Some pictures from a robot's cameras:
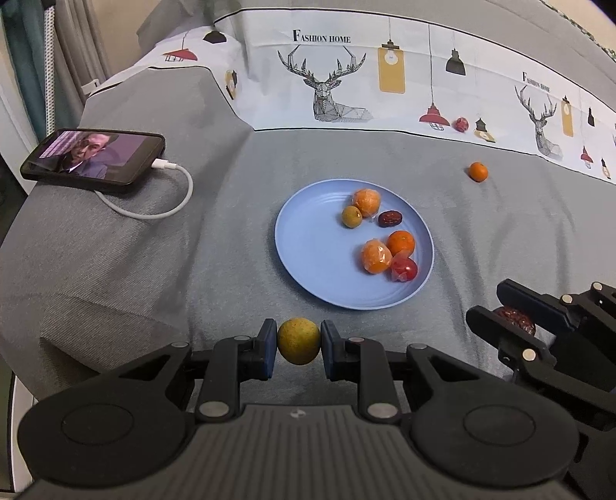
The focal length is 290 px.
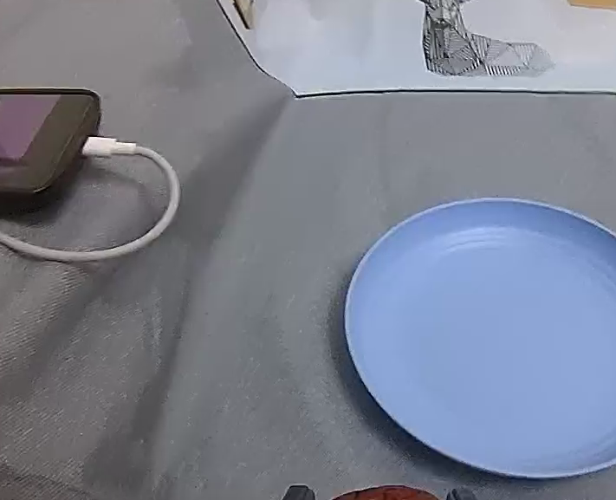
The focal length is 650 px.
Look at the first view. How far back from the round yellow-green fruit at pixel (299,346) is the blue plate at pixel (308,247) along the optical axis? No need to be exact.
224mm
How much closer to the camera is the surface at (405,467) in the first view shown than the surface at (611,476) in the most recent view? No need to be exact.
248mm
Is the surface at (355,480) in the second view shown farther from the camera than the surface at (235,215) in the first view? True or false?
false
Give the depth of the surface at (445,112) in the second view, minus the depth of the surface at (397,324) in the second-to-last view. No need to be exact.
238mm
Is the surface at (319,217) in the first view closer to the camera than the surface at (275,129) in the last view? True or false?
true
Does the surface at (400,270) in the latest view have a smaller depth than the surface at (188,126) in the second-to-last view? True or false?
false
